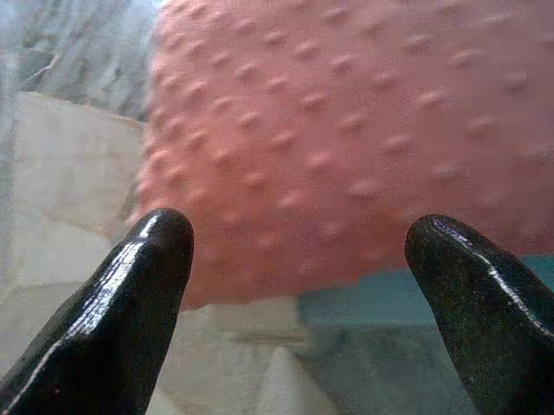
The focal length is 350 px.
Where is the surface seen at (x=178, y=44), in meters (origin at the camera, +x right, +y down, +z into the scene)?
(-0.051, -0.080, 0.173)

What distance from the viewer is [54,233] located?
0.56m

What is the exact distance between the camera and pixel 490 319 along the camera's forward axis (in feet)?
0.22

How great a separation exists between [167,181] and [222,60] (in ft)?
0.19

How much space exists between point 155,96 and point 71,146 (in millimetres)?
559

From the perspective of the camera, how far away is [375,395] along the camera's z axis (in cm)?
41.8

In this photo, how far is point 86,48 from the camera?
2.373ft

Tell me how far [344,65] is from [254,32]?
0.05 meters

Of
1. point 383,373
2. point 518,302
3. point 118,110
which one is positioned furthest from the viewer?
point 118,110

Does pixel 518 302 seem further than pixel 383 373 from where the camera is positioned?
No

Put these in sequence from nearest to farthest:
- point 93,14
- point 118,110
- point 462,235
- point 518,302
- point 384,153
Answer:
point 518,302 < point 462,235 < point 384,153 < point 118,110 < point 93,14

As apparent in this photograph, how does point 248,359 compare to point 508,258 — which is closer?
point 508,258

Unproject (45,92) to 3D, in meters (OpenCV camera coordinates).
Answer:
(-0.470, -0.223, 0.689)

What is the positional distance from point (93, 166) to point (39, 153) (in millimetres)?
121

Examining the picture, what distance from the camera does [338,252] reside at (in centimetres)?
12.4

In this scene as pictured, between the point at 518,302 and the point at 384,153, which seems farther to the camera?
the point at 384,153

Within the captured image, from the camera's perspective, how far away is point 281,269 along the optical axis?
0.432 ft

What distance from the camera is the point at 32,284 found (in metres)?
0.54

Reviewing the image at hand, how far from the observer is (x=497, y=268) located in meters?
0.07

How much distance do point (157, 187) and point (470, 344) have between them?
131mm

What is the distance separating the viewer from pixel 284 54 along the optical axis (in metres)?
0.14

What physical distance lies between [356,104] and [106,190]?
55.7cm

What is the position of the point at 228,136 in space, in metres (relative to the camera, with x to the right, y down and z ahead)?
(-0.021, -0.028, 0.141)
